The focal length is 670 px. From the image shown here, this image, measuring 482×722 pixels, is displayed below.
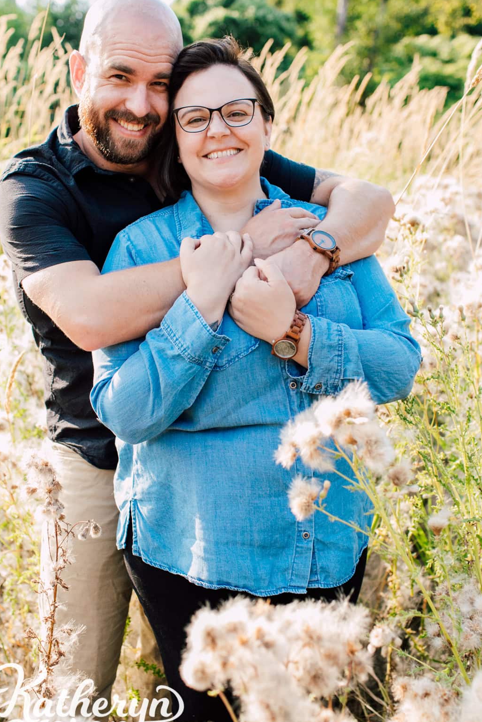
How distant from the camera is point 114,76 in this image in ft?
7.09

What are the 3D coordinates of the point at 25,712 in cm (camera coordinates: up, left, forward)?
(-79, 49, 153)

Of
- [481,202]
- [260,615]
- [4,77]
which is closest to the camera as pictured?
[260,615]

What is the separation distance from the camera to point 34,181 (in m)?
2.00

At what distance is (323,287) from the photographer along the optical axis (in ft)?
6.31

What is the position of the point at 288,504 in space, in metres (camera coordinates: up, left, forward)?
(-0.37, -0.12, 1.74)

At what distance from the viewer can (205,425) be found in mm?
1733

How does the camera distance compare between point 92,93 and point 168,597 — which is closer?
point 168,597

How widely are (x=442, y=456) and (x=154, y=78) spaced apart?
1.58 m

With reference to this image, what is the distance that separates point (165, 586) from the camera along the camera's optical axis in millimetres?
1855

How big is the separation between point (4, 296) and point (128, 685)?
1674 mm

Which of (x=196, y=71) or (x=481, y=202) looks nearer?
(x=196, y=71)

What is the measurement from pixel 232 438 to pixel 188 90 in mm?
1052

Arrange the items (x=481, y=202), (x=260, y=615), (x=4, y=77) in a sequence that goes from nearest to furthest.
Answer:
(x=260, y=615) < (x=481, y=202) < (x=4, y=77)

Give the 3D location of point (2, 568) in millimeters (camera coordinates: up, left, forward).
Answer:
(-858, 989, 2774)

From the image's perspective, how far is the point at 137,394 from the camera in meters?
1.62

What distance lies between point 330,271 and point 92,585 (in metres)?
1.29

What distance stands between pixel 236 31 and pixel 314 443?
17396 millimetres

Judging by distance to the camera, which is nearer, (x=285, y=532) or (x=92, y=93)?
(x=285, y=532)

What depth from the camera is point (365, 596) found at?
2.84 m

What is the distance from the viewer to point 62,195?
204 cm

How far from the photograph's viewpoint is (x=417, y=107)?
7.03 m

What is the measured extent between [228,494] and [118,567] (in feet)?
2.60
